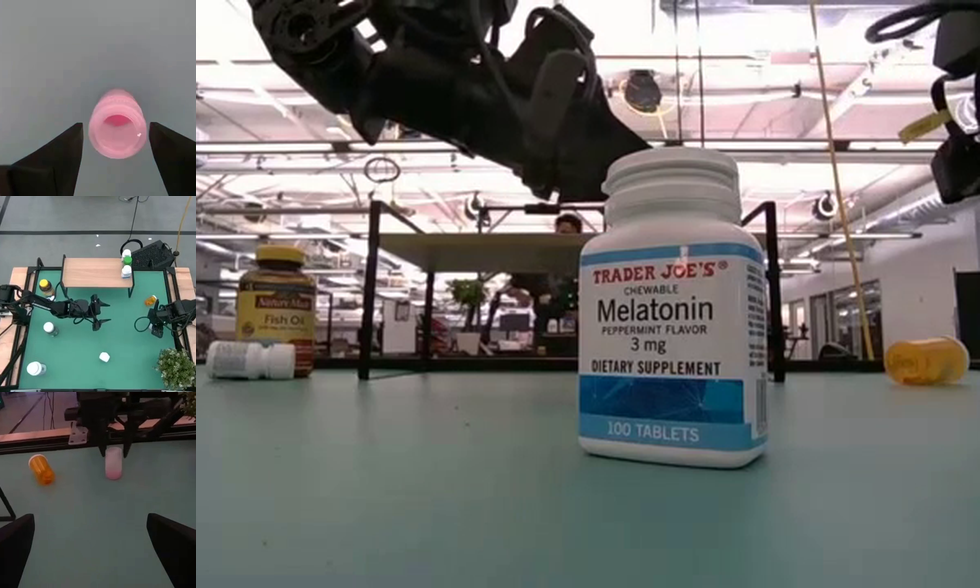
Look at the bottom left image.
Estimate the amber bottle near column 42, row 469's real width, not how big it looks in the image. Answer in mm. 39 mm
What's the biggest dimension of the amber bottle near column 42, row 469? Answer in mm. 75 mm
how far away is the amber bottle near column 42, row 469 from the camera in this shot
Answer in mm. 372 mm
